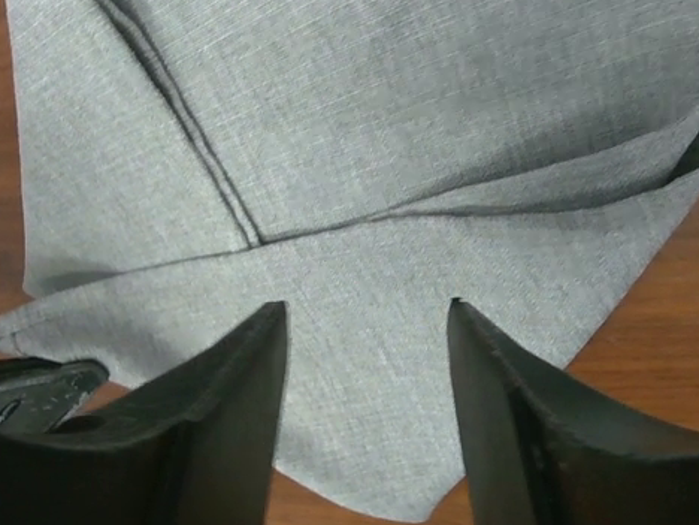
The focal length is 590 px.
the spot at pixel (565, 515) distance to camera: 6.1 cm.
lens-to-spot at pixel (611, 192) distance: 15.4 cm.
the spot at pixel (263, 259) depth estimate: 23.9 cm.
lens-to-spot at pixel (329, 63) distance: 18.2 cm.
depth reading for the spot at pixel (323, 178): 20.9 cm.
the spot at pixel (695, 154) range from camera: 14.3 cm.
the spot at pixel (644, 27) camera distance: 14.2 cm.
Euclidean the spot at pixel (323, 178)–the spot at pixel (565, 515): 16.2 cm.
